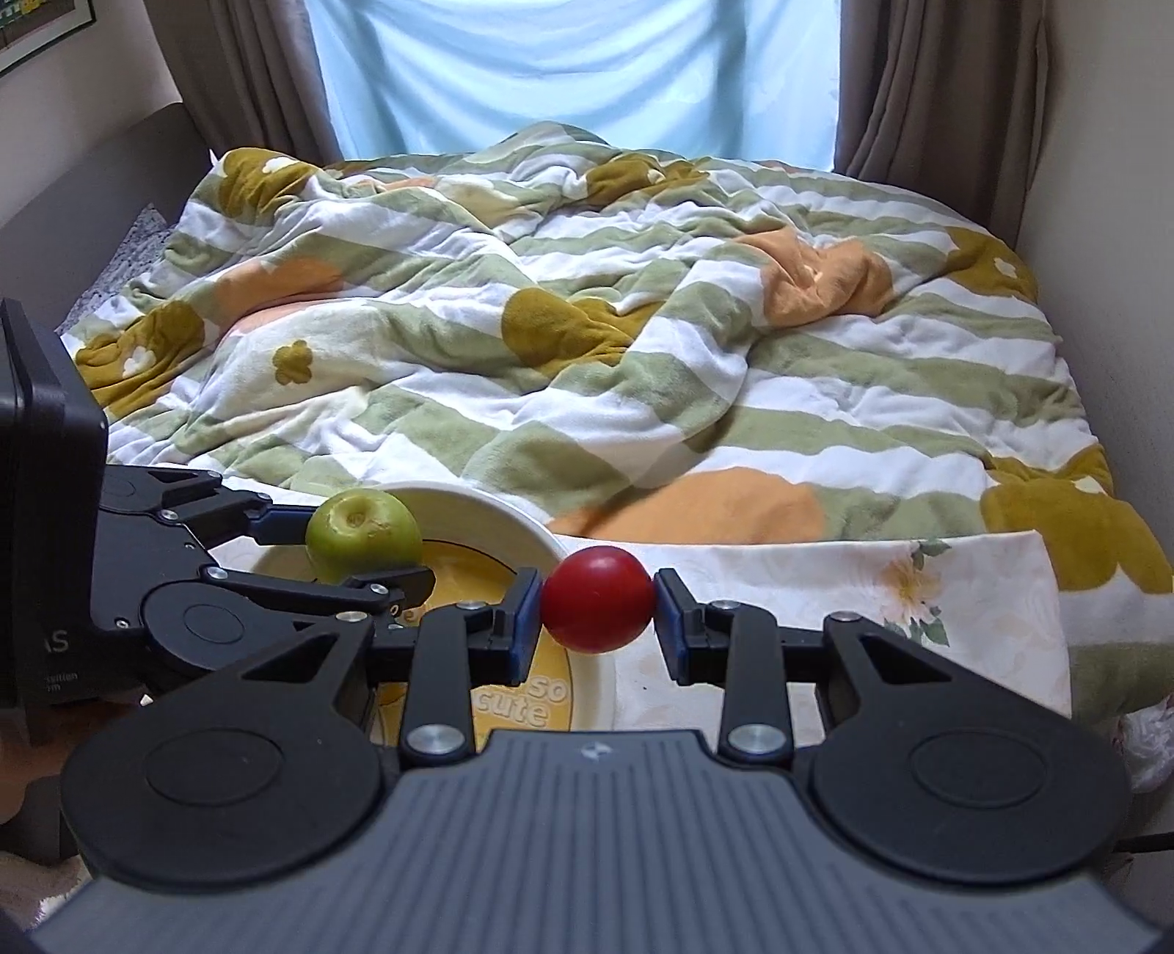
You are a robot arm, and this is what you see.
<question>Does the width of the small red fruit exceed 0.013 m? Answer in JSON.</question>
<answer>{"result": true}</answer>
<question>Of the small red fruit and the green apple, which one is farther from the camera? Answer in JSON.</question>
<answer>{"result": "green apple"}</answer>
